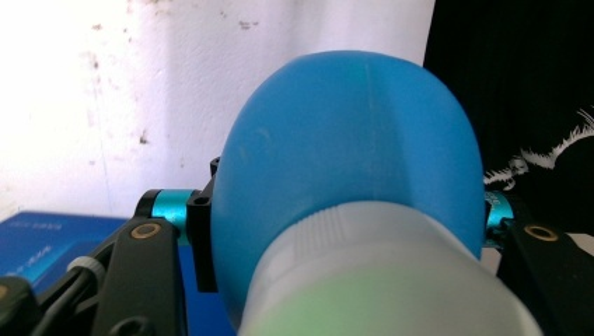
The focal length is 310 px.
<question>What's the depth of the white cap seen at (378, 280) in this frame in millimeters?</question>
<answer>around 53 millimeters</answer>
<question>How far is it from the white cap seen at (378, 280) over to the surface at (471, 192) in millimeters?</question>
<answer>around 50 millimeters</answer>
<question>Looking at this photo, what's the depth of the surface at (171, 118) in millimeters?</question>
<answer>around 287 millimeters</answer>
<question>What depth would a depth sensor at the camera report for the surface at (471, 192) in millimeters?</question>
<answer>around 86 millimeters</answer>
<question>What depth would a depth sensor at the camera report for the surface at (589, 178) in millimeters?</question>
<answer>around 327 millimeters</answer>
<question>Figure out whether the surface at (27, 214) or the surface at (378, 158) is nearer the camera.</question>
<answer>the surface at (378, 158)</answer>
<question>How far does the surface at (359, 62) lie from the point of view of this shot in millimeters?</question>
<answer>around 92 millimeters</answer>
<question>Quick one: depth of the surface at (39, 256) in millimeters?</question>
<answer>around 246 millimeters</answer>
